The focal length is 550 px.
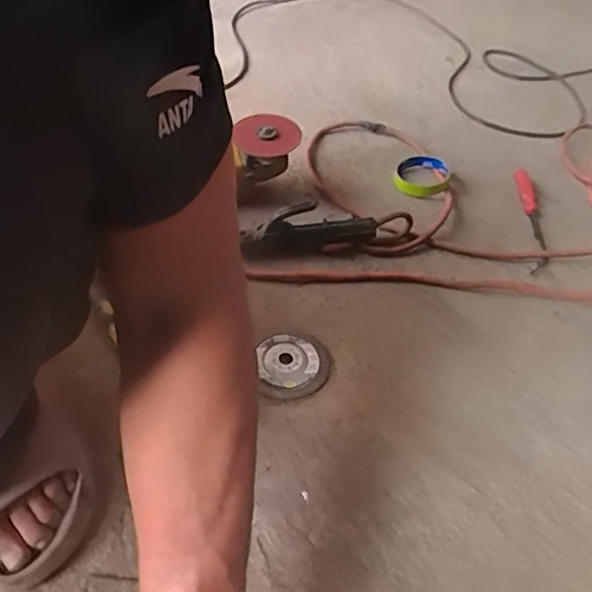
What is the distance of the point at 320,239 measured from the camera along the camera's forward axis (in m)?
0.73

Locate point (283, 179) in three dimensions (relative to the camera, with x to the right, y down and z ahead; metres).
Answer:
(-0.018, -0.175, 0.832)

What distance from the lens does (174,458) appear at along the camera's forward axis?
309 mm

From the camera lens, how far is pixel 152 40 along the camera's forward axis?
0.752 feet

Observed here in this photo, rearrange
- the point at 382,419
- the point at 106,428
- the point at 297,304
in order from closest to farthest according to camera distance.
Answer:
the point at 106,428 → the point at 382,419 → the point at 297,304

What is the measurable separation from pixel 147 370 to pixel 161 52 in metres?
0.17

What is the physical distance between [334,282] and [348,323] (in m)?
0.07

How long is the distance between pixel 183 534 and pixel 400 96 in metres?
0.91

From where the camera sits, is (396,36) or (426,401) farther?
(396,36)

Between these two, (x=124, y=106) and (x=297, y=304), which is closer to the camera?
(x=124, y=106)

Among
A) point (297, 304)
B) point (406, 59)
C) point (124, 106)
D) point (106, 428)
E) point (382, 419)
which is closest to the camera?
point (124, 106)

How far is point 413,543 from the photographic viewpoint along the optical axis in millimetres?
500

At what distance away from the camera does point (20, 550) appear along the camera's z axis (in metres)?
0.45

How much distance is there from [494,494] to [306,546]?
192 mm

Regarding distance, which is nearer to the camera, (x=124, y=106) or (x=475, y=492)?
(x=124, y=106)

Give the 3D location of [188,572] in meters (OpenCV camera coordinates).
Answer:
(-0.061, 0.157, 0.315)

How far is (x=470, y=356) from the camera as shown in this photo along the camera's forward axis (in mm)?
648

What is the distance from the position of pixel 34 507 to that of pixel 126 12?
40.9cm

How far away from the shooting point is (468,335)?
0.67 metres

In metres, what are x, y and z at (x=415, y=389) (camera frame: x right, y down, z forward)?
(0.131, 0.102, 0.606)

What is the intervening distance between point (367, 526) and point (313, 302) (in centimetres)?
26.6

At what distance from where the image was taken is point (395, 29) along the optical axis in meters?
1.16

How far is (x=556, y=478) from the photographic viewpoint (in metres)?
0.56
